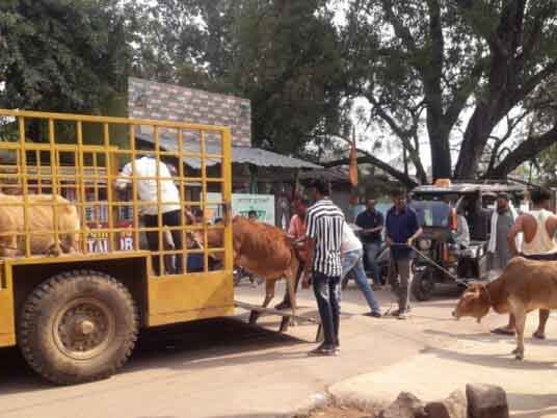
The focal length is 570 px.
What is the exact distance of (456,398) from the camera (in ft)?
13.2

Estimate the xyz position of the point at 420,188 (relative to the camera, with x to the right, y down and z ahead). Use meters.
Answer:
(2.76, -0.39, 11.01)

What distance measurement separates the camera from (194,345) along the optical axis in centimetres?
662

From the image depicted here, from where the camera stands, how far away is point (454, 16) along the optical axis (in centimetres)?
1665

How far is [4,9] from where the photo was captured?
14380 mm

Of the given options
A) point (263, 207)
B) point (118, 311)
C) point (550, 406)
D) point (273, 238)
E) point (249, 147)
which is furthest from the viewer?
point (249, 147)

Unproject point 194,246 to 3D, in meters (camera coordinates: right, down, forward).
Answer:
(-0.92, 0.42, 6.31)

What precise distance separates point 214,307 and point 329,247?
1345mm

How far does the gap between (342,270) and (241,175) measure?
8.70 meters

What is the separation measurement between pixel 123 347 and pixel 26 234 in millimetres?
1350

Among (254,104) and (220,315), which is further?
(254,104)

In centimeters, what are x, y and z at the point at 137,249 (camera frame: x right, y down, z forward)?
(-139, 39, 568)

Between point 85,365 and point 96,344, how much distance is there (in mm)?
213

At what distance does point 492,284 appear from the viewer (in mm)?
6242

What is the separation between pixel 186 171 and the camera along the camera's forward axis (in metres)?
13.0

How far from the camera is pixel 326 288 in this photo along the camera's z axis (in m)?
6.02

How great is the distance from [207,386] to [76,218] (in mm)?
2029

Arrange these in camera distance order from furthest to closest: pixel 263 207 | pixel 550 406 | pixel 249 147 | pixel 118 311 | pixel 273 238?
1. pixel 249 147
2. pixel 263 207
3. pixel 273 238
4. pixel 118 311
5. pixel 550 406

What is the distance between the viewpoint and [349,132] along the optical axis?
19648 millimetres

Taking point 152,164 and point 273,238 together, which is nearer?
point 152,164

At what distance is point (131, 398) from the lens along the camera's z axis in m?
4.79

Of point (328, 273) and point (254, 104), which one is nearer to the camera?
point (328, 273)

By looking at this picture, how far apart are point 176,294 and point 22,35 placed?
11.5m
